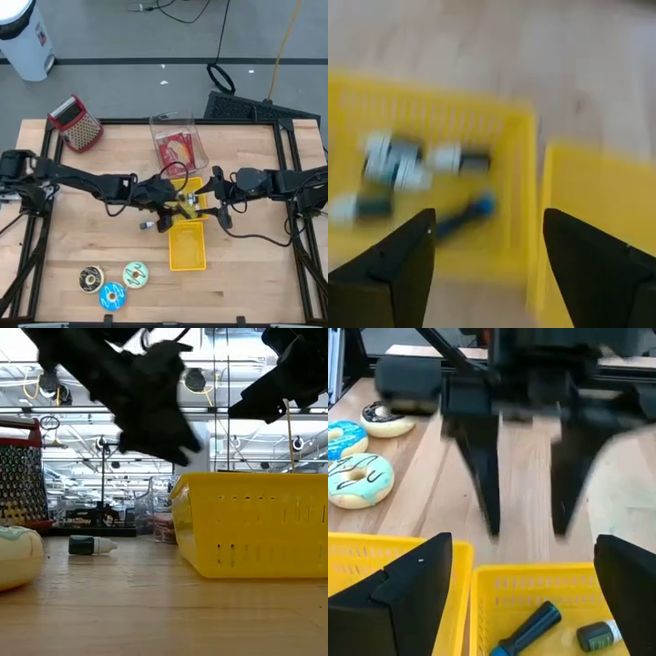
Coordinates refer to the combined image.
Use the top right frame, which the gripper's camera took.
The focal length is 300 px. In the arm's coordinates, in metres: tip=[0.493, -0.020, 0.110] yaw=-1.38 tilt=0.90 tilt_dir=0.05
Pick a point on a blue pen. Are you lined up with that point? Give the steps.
Blue pen: pixel (467, 212)
Where the gripper would land if lowered straight down: (449, 275)
Error right in the picture ≈ 0.010 m
Error up in the picture ≈ 0.039 m
Picture right, in the arm's axes = (cos(yaw), sin(yaw)) = (cos(-1.38), sin(-1.38)) = (0.190, -0.982)
Picture up, in the arm's axes = (-sin(yaw), cos(yaw)) = (0.982, 0.190)
Move = error right × picture right + error up × picture up = 0.010 × (0.190, -0.982) + 0.039 × (0.982, 0.190) = (0.040, -0.002) m
Goal = tip + move = (0.493, -0.020) + (0.040, -0.002) = (0.533, -0.022) m
Length of the move = √(0.040² + (-0.002)²) = 0.040 m
Lined up (within 0.02 m)? 0.040 ≥ 0.02, so no
